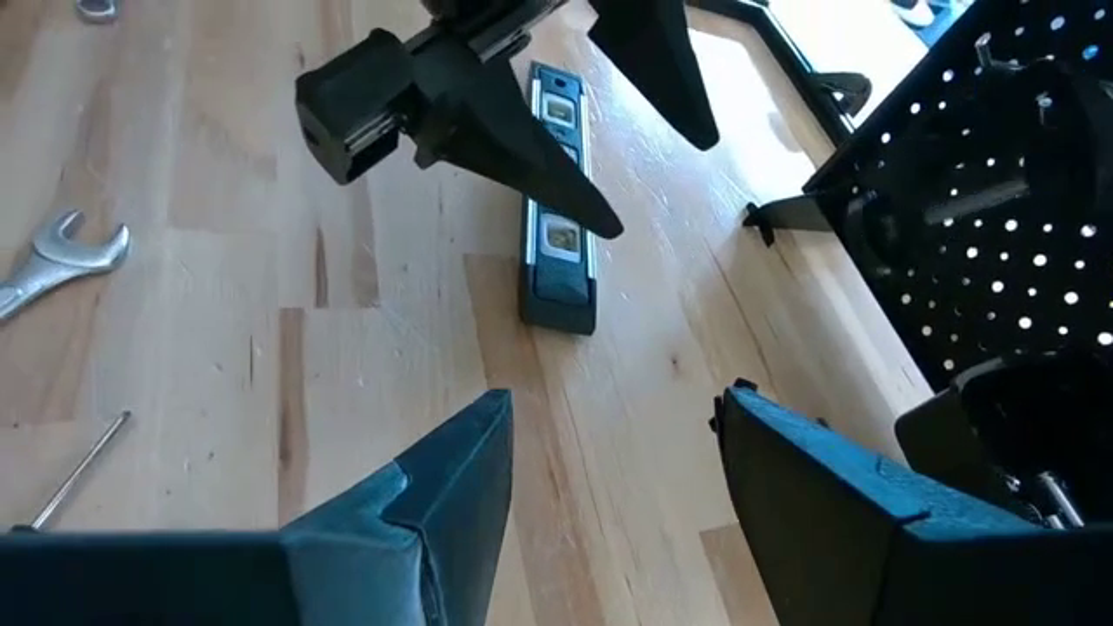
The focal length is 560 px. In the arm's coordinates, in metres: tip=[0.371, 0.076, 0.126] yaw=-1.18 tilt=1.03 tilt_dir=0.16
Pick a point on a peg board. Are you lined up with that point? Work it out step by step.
Peg board: pixel (1002, 294)
Where the gripper would land if lowered vertically: (465, 564)
Error right in the picture ≈ 0.284 m
Error up in the picture ≈ 0.153 m
Picture right, in the arm's axes = (cos(yaw), sin(yaw)) = (cos(-1.18), sin(-1.18)) = (0.381, -0.925)
Picture up, in the arm's axes = (-sin(yaw), cos(yaw)) = (0.925, 0.381)
Move = error right × picture right + error up × picture up = 0.284 × (0.381, -0.925) + 0.153 × (0.925, 0.381) = (0.250, -0.204) m
Target = tip + move = (0.371, 0.076) + (0.250, -0.204) = (0.621, -0.128) m
Length of the move = √(0.250² + (-0.204)²) = 0.323 m
Lined up (within 0.02 m)? 0.323 ≥ 0.02, so no
